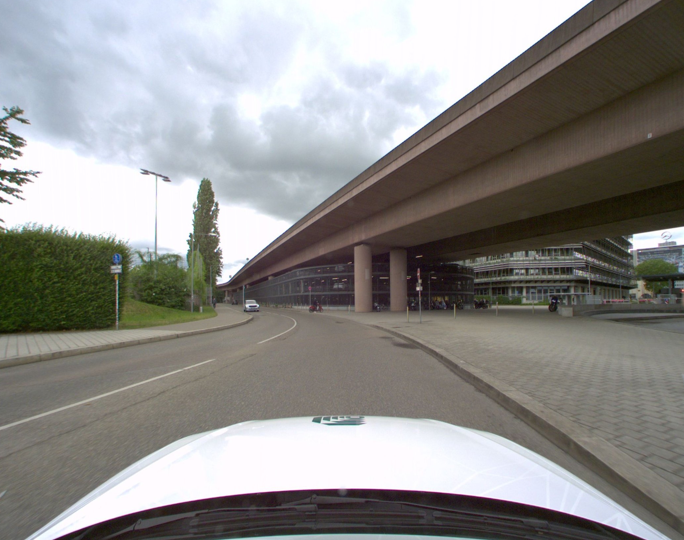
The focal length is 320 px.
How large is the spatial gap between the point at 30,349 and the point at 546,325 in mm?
17746

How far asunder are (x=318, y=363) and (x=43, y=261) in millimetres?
11771

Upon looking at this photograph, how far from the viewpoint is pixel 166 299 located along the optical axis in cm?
3108

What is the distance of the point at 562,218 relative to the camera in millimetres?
31246

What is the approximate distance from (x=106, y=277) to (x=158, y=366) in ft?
29.5

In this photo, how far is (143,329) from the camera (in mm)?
14410

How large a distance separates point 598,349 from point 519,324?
7174 millimetres

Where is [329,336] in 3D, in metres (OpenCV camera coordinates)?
(-0.50, 2.64, 12.60)

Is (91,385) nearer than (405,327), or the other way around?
(91,385)

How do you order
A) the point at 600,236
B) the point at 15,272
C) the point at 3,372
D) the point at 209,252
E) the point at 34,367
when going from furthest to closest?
the point at 209,252
the point at 600,236
the point at 15,272
the point at 34,367
the point at 3,372

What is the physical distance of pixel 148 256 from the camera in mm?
31270

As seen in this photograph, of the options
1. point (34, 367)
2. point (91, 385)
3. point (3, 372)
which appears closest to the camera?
point (91, 385)

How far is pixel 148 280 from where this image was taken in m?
31.0

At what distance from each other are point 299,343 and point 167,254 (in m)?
28.0

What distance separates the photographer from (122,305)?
13.9 meters

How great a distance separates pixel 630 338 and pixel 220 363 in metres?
11.5

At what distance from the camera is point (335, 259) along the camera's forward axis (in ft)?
164

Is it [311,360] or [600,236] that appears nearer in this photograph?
[311,360]

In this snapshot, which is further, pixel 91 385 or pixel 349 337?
pixel 349 337

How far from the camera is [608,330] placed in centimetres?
1131

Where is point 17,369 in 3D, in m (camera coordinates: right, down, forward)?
(-7.10, 2.15, 6.68)

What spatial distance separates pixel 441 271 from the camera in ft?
148

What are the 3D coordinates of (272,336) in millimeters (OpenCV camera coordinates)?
(-2858, 2689, 12867)
